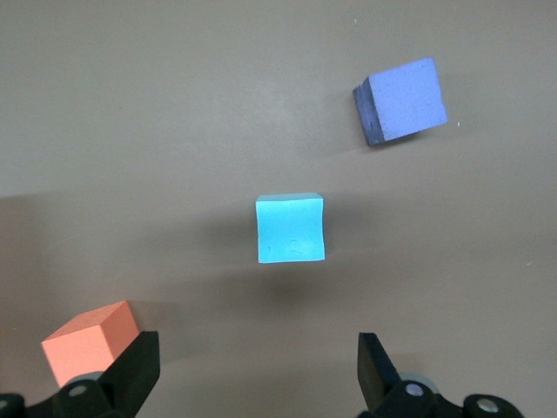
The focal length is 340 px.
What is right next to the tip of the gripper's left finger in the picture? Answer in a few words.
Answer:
The orange block
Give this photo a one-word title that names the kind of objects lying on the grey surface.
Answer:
Cubes
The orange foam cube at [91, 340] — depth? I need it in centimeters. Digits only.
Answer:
32.2
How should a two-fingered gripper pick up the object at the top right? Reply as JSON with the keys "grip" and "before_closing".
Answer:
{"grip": "hold it gently by two opposite flat sides", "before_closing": "turn the gripper to line up with its tilted sides"}
